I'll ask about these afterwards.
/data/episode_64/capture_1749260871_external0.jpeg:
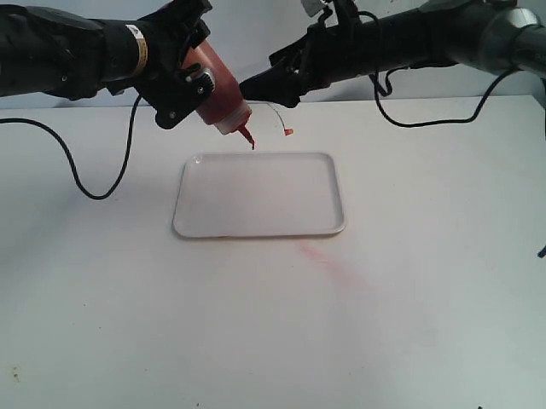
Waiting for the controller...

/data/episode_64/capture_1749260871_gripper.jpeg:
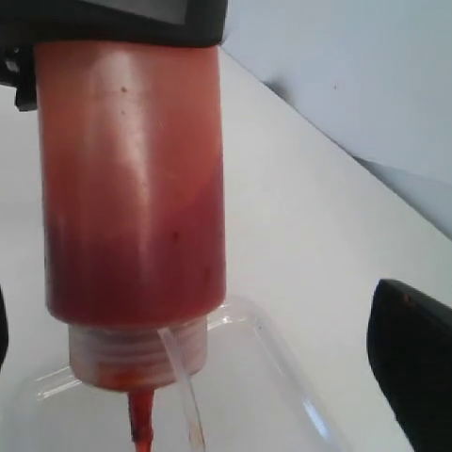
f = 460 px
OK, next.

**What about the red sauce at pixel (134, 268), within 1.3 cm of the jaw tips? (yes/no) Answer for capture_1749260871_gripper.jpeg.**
No.

